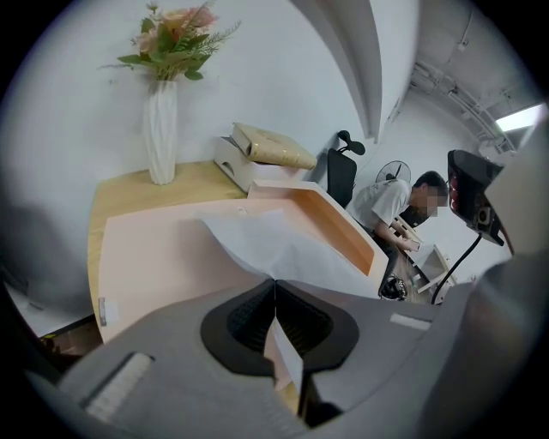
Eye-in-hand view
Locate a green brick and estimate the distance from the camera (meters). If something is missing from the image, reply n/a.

n/a

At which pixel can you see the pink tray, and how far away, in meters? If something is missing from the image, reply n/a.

(155, 249), 0.16 m

